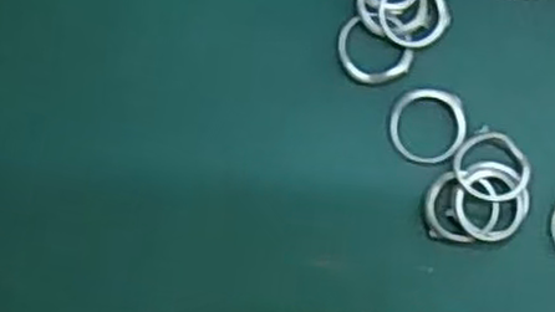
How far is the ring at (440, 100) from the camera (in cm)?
26.5
